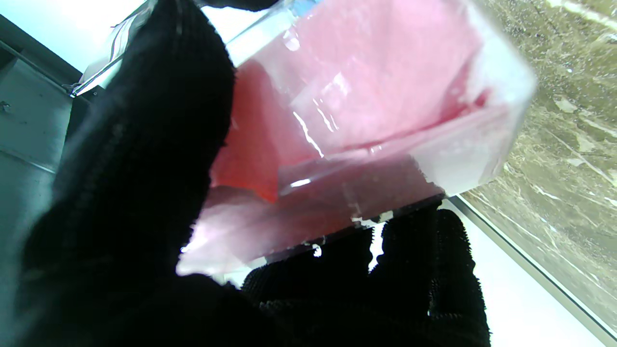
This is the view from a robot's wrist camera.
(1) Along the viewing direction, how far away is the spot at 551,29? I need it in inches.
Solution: 6.3 inches
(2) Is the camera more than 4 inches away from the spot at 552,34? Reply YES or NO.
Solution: YES
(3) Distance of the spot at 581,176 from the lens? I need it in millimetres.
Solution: 219 millimetres
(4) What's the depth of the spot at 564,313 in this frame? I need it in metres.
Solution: 0.426 metres
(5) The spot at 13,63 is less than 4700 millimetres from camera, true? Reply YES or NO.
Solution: YES
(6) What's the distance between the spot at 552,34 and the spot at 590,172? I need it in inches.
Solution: 4.7 inches
